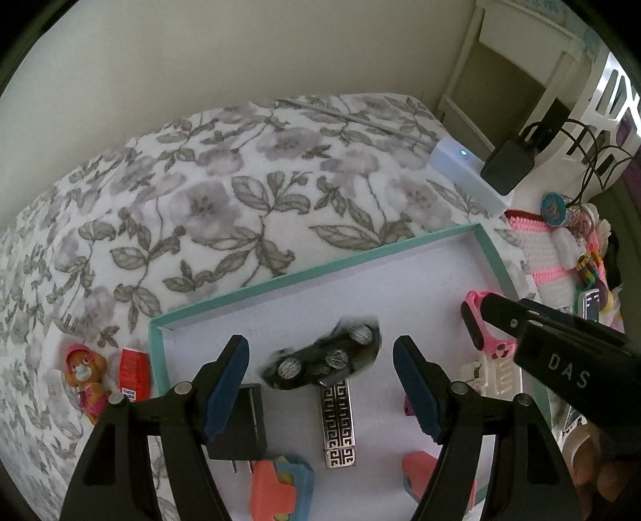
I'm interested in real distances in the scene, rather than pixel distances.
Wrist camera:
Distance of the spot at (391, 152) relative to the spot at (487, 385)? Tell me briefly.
Close to 26.2 centimeters.

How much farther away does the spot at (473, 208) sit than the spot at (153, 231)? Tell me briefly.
Around 3.7 centimeters, I think.

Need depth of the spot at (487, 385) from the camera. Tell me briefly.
About 13.9 centimeters.

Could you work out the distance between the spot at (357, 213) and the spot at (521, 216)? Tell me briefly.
Approximately 25.5 centimeters.

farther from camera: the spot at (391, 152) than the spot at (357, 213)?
Yes.

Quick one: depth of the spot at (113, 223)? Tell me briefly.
Its depth is about 19.3 centimeters.

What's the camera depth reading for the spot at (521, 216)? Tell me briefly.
Close to 25.4 centimeters.

